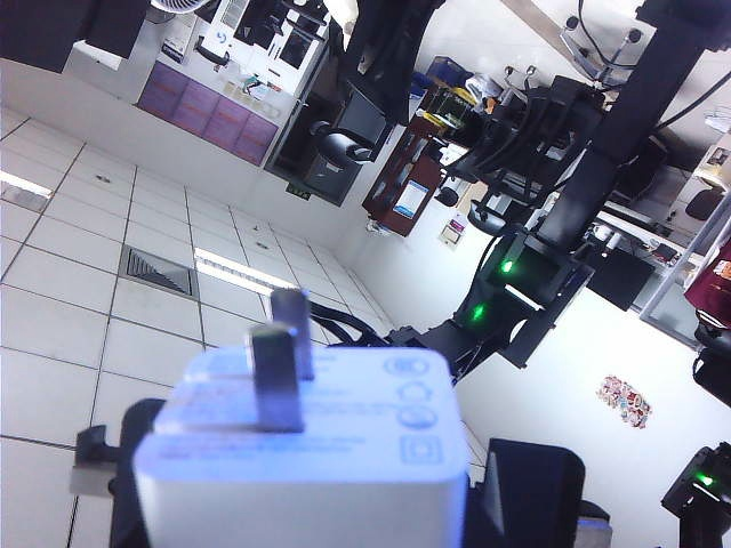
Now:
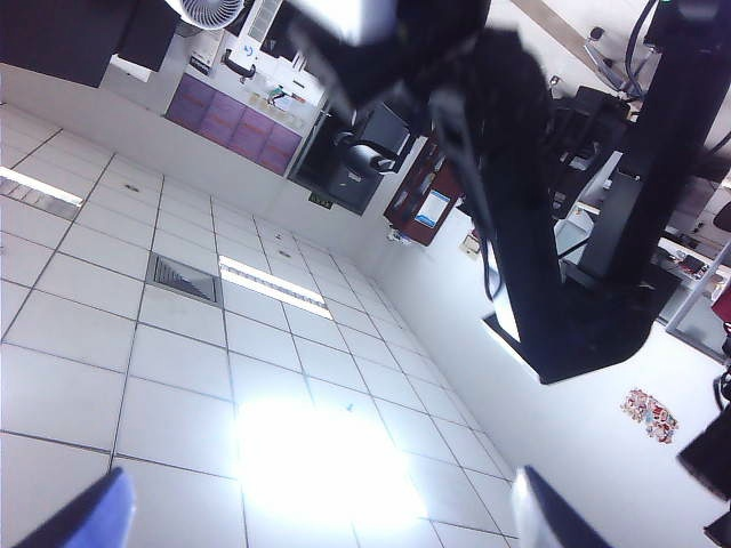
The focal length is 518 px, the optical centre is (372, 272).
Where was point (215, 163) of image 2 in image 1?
[189, 154]
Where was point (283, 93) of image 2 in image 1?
[259, 81]
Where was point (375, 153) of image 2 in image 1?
[351, 142]
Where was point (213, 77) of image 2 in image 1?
[186, 65]
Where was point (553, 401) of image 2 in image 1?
[531, 385]
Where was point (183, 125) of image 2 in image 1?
[156, 114]
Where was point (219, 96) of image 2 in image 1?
[193, 85]
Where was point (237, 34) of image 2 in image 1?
[209, 21]
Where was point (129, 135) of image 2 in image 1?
[100, 124]
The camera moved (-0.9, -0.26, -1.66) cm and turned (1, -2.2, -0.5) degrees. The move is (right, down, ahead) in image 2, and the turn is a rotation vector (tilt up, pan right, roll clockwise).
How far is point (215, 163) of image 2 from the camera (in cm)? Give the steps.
Same point in image 1: (189, 154)
Lens distortion: small
With the camera's turn undone = (189, 154) rotated by (-1, 2.2, 0.5) degrees = (213, 163)
Shift in x = 213 - 215 = -2 px, too small to triangulate
Estimated depth ~ 604.0 cm
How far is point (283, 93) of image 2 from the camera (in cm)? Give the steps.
Same point in image 1: (259, 81)
Lens distortion: small
With the camera's turn undone = (259, 81) rotated by (-1, 2.2, 0.5) degrees = (282, 92)
Shift in x = 282 - 283 = -1 px, too small to triangulate
Estimated depth ~ 588.6 cm
